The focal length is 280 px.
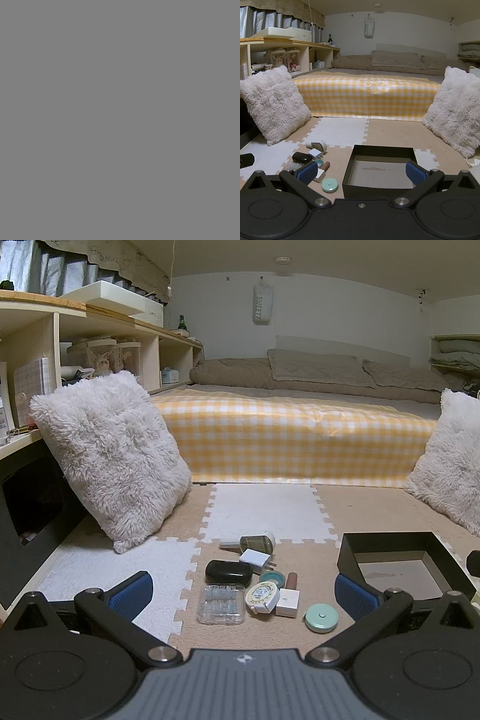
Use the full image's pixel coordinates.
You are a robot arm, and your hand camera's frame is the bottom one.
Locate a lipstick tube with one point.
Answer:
[292, 579]

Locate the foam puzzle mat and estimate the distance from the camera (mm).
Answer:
[374,506], 690 mm

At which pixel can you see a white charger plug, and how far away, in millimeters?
(256,558), 472 millimeters

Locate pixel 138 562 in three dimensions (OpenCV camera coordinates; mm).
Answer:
(-198, 156, 491)

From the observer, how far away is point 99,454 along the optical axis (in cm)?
48.3

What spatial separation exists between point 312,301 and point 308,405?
1621 mm

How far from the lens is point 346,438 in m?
0.74

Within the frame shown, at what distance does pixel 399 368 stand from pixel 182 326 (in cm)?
176.4

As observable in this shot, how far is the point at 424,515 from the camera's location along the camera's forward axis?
0.64 m

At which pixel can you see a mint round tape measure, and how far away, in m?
(321, 617), 0.352 m

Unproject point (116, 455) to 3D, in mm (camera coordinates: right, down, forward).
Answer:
(-244, -53, 505)

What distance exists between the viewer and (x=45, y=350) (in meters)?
0.44

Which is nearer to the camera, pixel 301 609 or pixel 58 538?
pixel 301 609

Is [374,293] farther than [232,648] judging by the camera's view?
Yes

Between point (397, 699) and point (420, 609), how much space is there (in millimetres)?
50

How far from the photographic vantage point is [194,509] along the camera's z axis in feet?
2.27

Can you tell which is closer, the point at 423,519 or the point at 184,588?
the point at 184,588

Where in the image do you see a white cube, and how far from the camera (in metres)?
(288, 602), 0.374 metres

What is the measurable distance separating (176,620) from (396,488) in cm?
77.1

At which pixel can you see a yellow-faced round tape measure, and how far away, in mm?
(263, 597), 379 mm

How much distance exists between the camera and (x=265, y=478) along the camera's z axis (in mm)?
837

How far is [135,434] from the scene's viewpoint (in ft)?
1.81

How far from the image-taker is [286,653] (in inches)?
2.25
